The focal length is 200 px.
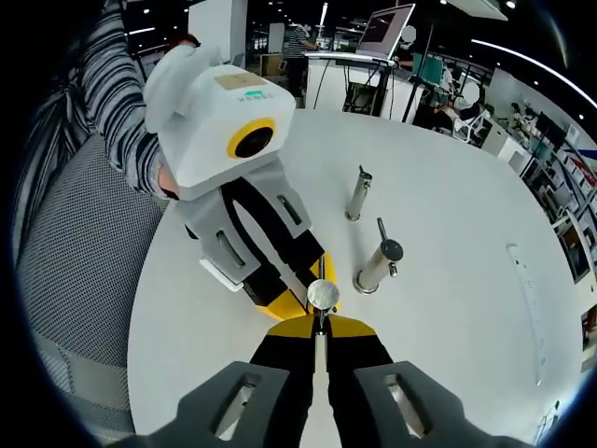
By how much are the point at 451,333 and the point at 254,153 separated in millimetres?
243

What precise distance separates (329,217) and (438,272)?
0.151 m

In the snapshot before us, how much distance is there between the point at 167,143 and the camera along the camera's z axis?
73 mm

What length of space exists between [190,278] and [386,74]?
837 millimetres

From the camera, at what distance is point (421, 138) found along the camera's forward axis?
1.417 feet

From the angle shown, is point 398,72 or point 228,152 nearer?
point 228,152

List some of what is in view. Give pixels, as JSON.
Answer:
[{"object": "grey chair", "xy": [65, 281]}]

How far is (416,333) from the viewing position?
153mm

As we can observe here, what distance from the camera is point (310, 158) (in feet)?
1.012

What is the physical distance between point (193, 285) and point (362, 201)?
0.198m

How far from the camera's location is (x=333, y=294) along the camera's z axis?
0.116m

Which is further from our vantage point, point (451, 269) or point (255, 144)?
point (451, 269)

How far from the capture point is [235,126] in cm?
7.0

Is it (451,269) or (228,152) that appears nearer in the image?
(228,152)

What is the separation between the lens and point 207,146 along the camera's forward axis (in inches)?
2.78

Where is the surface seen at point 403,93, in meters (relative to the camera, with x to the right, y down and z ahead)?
(0.891, -1.289, 1.415)

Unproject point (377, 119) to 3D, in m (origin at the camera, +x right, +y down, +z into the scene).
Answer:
(0.187, -0.305, 0.470)

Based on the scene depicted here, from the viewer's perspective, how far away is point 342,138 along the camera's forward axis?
0.364 m
